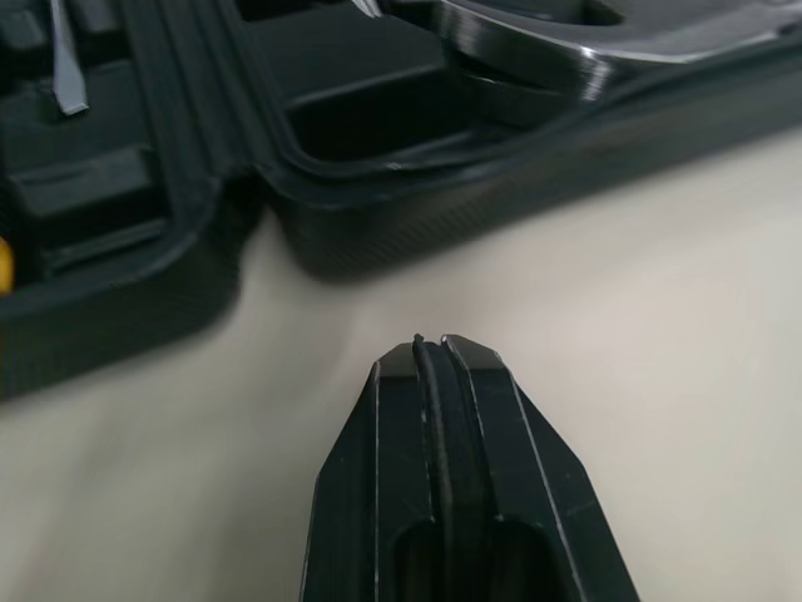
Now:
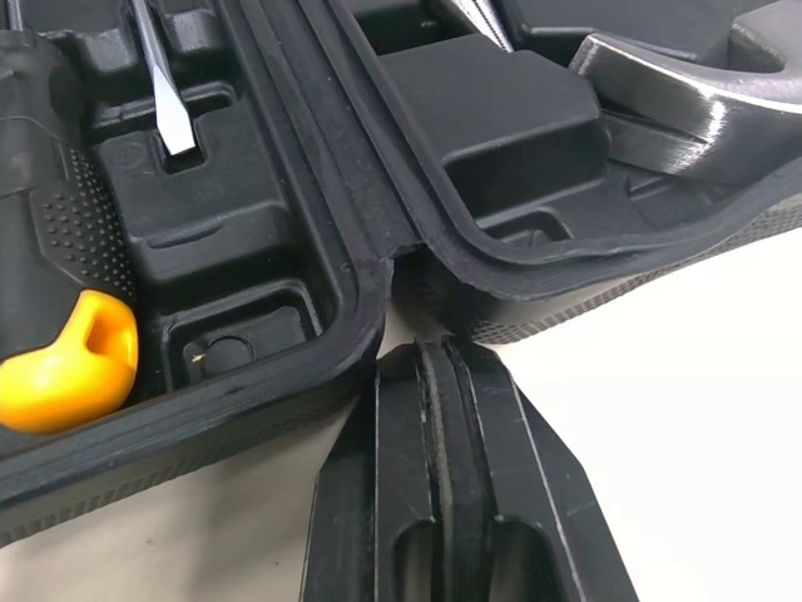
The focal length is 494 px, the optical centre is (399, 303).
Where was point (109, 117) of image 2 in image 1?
[19, 87]
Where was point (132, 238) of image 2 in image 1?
[10, 177]
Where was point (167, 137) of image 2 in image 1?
[60, 98]
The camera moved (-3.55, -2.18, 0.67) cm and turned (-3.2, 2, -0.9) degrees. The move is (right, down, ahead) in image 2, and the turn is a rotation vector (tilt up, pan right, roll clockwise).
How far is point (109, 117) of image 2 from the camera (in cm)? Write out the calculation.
In image 1: (19, 87)
Lens distortion: small
With the camera's turn undone = (19, 87) rotated by (3.2, -2, 0.9) degrees = (-16, 40)
Disparity in x = -16 - 109 = -125 px
Pixels from centre = -16 - 399 = -415 px
Depth = (focal length * move right - pixels from centre * move ahead) / disparity = (494 * (-3.55) - (-415) * 0.67) / (-125) = (-1753.7 - (-278.05)) / (-125) = -1475.65 / (-125) = 11.8 cm
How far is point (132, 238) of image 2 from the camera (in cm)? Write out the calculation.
In image 1: (10, 177)
Lens distortion: small
With the camera's turn undone = (10, 177) rotated by (3.2, -2, 0.9) degrees = (-23, 136)
Disparity in x = -23 - 132 = -155 px
Pixels from centre = -23 - 399 = -422 px
Depth = (focal length * move right - pixels from centre * move ahead) / disparity = (494 * (-3.55) - (-422) * 0.67) / (-155) = (-1753.7 - (-282.74)) / (-155) = -1470.96 / (-155) = 9.5 cm
